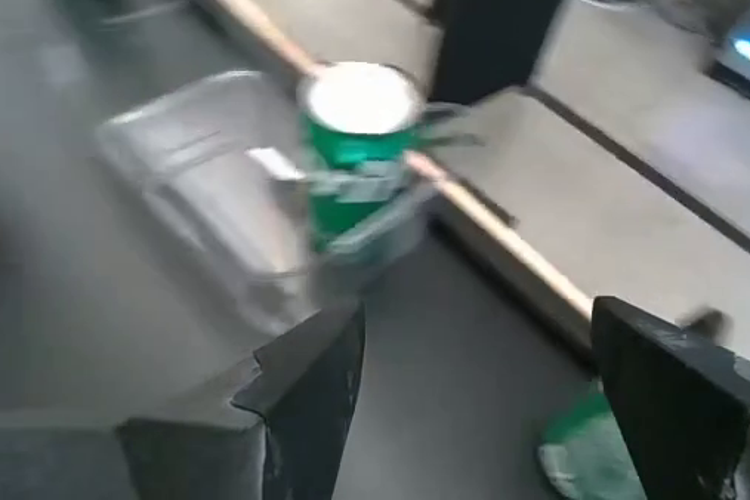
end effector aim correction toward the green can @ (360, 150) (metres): left 0.048, then up 0.010
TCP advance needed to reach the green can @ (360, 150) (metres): 0.153
